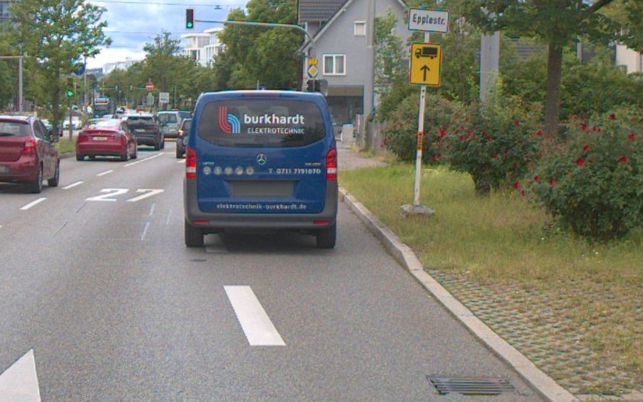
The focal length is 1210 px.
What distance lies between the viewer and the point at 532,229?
51.2 ft

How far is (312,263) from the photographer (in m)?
13.3

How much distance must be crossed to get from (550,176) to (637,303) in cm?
445

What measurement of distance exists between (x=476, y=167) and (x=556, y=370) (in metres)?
14.6

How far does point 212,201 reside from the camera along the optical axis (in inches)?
544

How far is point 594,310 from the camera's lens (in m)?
9.96

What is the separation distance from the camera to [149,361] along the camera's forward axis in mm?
7824

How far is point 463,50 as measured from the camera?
4955 centimetres

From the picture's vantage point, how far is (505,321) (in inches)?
379

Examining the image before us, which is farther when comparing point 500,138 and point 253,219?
point 500,138

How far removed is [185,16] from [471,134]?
35.9 meters

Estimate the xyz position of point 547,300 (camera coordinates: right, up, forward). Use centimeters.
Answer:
(189, -79, 1052)

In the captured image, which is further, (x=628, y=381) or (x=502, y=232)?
(x=502, y=232)

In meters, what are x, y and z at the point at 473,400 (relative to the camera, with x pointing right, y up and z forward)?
(0.84, -1.06, 7.01)

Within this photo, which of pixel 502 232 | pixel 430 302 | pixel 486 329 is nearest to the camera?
pixel 486 329

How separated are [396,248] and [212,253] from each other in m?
2.22

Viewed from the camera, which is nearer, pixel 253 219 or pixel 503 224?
pixel 253 219

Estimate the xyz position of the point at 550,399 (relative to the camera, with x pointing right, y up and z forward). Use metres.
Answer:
(1.28, -1.06, 7.07)

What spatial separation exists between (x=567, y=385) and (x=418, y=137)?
2305cm

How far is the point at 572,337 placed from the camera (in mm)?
8848

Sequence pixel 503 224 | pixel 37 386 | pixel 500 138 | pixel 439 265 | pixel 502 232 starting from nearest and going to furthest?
1. pixel 37 386
2. pixel 439 265
3. pixel 502 232
4. pixel 503 224
5. pixel 500 138

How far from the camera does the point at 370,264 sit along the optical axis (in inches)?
527

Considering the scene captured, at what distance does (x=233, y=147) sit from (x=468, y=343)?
572 cm
